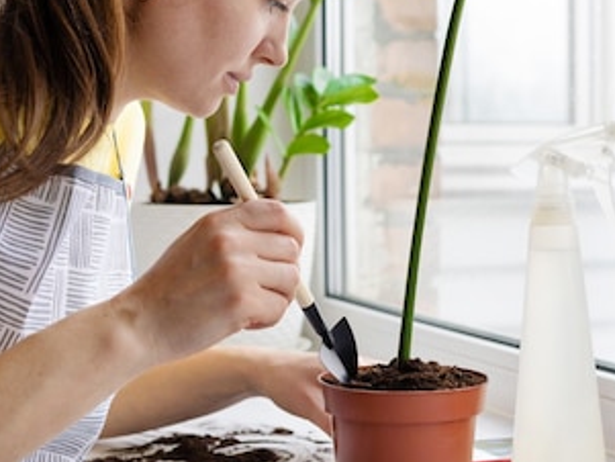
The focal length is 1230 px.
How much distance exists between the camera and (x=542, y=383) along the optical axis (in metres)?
0.94

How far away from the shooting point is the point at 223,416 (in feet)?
4.45

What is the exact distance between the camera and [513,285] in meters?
1.43

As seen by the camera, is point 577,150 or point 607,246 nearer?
point 577,150

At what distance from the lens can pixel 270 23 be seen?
1.00 metres

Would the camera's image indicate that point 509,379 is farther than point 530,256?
Yes

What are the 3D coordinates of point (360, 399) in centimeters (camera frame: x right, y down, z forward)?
(4, 12, 86)

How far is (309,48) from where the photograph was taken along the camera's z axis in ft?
6.04

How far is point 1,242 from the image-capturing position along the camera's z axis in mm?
928

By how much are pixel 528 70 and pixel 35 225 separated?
67 centimetres

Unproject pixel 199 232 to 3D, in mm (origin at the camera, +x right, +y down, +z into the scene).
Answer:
(-73, 0, 839)

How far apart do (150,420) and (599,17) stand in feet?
1.97

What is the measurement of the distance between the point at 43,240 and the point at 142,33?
0.59ft

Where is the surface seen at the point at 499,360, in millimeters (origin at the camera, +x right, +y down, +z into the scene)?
(205, 138, 1312)

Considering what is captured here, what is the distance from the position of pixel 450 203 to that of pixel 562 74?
0.27 metres

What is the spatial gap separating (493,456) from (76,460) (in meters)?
0.36

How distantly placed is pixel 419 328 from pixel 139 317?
2.37 feet

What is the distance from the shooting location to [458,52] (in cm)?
152

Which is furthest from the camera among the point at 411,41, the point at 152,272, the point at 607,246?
the point at 411,41

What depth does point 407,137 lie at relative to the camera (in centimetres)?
164

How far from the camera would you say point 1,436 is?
0.81 meters

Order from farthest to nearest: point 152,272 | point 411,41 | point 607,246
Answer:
point 411,41 → point 607,246 → point 152,272
